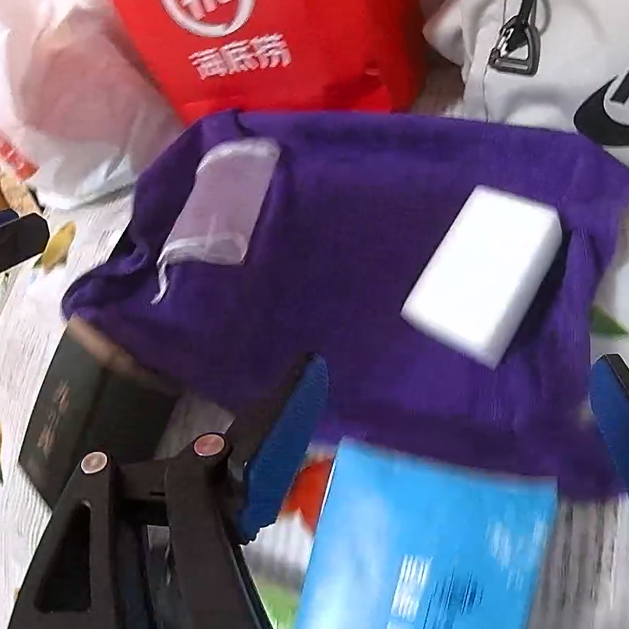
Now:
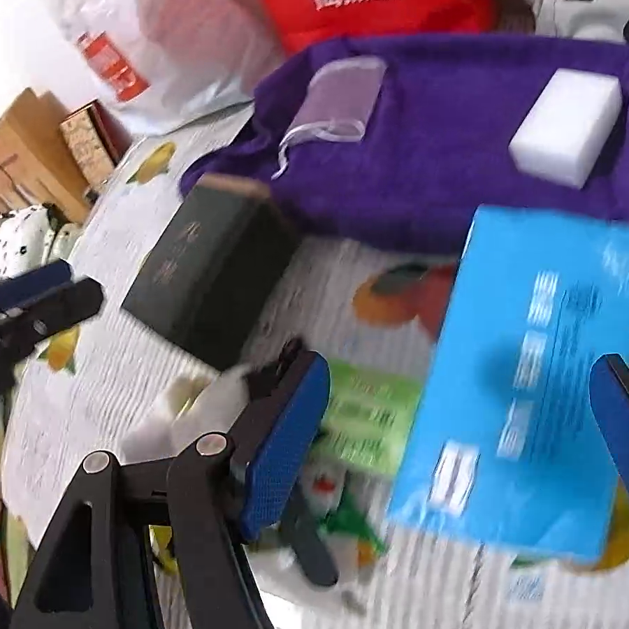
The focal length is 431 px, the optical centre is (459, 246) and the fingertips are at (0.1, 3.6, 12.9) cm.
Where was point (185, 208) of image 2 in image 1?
[60, 353]
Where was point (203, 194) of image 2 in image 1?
[70, 346]
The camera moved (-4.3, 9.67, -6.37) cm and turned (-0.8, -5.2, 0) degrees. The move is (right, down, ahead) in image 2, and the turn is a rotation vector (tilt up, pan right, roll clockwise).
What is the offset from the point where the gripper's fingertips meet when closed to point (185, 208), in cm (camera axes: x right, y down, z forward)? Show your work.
Same point in image 1: (60, 353)
Lens distortion: too large to triangulate
Estimated depth: about 26.2 cm
Right of the camera: about -19.5 cm
Down from the camera: about -2.7 cm
Offset = (right, down, depth) - fingertips = (-19.5, -2.7, 26.2) - (0.1, 3.6, 12.9) = (-19.6, -6.3, 13.3) cm
Would the fingertips close on that exact spot? no
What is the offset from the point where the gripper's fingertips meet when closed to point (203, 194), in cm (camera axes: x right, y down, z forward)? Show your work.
Same point in image 1: (70, 346)
Lens distortion: too large to triangulate
Estimated depth: about 26.5 cm
Right of the camera: about -18.1 cm
Down from the camera: about -3.7 cm
Offset = (right, down, depth) - fingertips = (-18.1, -3.7, 26.5) - (0.1, 3.6, 12.9) = (-18.2, -7.3, 13.6) cm
Would the fingertips close on that exact spot? no
